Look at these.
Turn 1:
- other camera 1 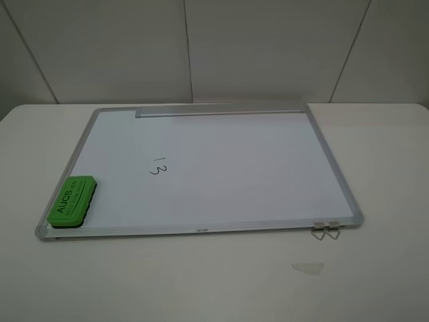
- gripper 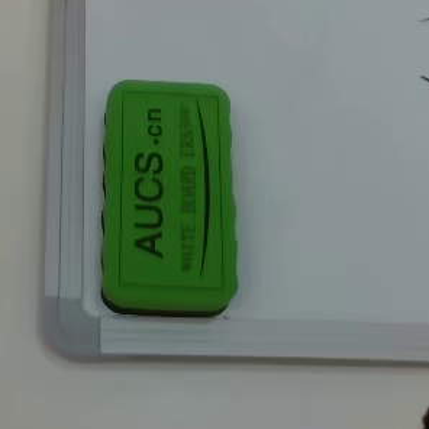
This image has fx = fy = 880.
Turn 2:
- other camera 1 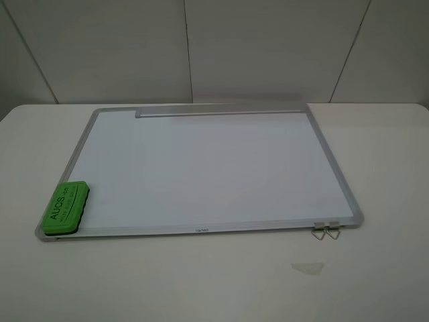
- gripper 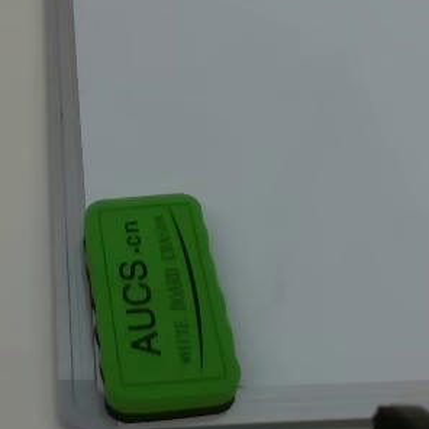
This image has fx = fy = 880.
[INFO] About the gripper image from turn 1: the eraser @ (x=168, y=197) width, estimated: 5.6 centimetres
